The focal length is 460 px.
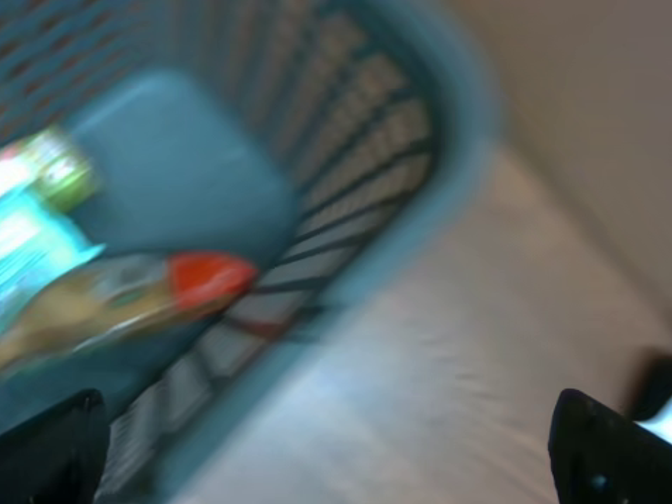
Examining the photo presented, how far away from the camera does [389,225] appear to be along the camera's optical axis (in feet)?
0.714

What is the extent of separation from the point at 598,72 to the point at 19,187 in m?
0.547

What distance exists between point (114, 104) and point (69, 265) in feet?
0.569

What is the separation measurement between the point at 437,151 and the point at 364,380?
1.047 ft

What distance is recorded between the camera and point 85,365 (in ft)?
1.294

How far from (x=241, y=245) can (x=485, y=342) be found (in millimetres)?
303

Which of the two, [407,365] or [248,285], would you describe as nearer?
[248,285]

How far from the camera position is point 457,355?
52.5 cm

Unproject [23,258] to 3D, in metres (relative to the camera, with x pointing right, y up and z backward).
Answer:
(-0.237, -0.005, -0.337)

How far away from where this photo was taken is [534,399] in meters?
0.544

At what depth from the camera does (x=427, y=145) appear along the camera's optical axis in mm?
248

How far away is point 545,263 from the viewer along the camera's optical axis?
580mm

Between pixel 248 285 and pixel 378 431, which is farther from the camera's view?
pixel 378 431

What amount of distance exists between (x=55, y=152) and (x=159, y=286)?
0.143 metres

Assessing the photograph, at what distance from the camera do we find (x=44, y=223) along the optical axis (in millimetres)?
345

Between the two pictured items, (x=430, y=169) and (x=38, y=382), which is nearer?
(x=430, y=169)

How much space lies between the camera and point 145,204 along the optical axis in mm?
430

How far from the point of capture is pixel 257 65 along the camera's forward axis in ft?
1.184

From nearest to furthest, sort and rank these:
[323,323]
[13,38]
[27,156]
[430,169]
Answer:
[323,323]
[430,169]
[13,38]
[27,156]

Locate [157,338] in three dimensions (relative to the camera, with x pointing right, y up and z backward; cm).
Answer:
(-16.4, -7.9, -41.2)

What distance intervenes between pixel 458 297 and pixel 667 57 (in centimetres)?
30.3

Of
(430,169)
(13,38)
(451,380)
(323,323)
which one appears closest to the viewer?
(323,323)

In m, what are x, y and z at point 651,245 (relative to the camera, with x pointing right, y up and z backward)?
(0.390, 0.008, -0.573)
